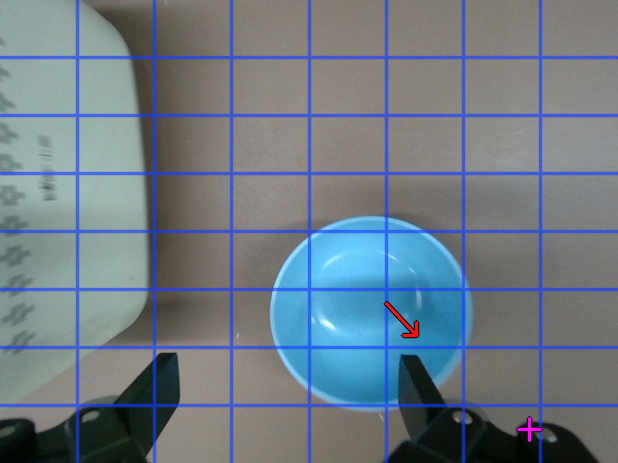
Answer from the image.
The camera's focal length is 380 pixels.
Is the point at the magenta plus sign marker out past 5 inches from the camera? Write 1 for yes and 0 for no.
0
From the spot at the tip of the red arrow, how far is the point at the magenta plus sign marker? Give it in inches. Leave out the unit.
7
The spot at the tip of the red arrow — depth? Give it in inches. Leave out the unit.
11
